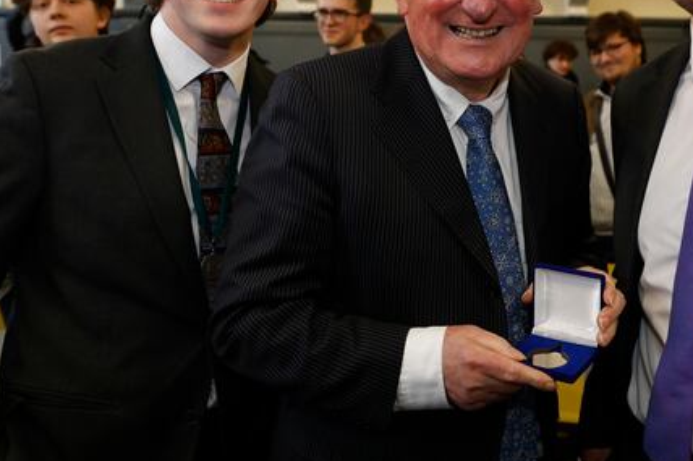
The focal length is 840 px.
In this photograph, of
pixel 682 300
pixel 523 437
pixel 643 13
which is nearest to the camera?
pixel 682 300

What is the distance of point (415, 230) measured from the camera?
133 centimetres

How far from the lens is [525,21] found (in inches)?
54.4

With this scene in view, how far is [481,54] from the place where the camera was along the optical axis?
136cm

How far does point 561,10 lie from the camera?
7.57 metres

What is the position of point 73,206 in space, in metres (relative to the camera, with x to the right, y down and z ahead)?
(-0.45, -0.04, 1.46)

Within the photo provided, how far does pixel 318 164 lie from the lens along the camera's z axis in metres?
1.33

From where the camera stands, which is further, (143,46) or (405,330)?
(143,46)

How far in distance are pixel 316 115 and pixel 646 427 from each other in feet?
2.42

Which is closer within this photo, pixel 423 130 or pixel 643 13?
pixel 423 130

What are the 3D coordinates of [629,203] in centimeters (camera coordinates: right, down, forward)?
(49, -5, 141)

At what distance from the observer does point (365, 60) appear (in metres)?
1.44

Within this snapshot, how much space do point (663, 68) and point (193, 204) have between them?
2.92ft

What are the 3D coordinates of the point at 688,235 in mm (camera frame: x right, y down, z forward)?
(528, 9, 1241)

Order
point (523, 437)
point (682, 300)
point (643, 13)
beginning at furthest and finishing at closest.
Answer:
1. point (643, 13)
2. point (523, 437)
3. point (682, 300)

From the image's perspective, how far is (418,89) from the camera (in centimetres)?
140

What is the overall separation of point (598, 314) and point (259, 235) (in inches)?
20.9

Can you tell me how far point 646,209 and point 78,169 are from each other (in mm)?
957

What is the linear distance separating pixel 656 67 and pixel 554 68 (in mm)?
4064

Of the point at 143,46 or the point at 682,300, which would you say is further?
the point at 143,46

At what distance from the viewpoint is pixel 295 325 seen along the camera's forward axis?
1274mm

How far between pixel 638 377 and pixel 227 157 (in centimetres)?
84

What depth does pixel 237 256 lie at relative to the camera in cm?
133
